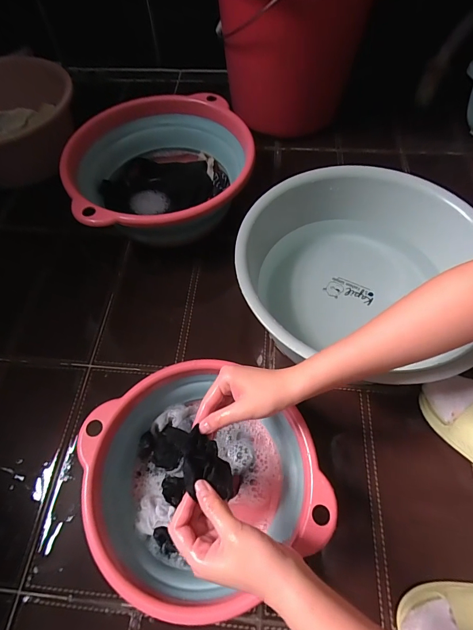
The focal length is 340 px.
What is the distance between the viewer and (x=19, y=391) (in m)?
0.572

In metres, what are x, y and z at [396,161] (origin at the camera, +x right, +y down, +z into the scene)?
(0.394, -0.378, 0.830)

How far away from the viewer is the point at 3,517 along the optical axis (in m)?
0.468

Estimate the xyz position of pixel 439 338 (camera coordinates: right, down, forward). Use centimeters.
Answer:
(18.9, 2.2, 31.4)

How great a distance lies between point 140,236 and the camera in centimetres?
65.4

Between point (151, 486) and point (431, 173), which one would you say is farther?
point (431, 173)

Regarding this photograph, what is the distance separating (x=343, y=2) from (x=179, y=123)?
376 millimetres

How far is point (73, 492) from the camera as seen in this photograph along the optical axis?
479 mm

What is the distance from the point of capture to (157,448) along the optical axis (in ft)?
1.555

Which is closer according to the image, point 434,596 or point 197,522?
point 197,522

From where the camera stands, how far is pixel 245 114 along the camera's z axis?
1040 mm

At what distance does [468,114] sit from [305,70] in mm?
421

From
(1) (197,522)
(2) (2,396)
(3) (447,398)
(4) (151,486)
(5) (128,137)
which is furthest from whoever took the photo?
(5) (128,137)

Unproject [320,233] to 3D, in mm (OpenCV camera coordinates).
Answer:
(163, -159, 651)

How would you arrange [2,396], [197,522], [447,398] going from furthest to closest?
[2,396], [447,398], [197,522]

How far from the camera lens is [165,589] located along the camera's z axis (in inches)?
14.30

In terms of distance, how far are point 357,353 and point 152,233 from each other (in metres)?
0.449

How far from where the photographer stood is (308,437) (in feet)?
1.338

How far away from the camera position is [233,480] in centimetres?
42.1

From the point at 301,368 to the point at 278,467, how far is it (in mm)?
196

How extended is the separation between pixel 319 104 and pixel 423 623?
118.9 cm

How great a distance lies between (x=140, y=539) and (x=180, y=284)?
1.593 feet

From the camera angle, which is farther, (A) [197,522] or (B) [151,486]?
(B) [151,486]
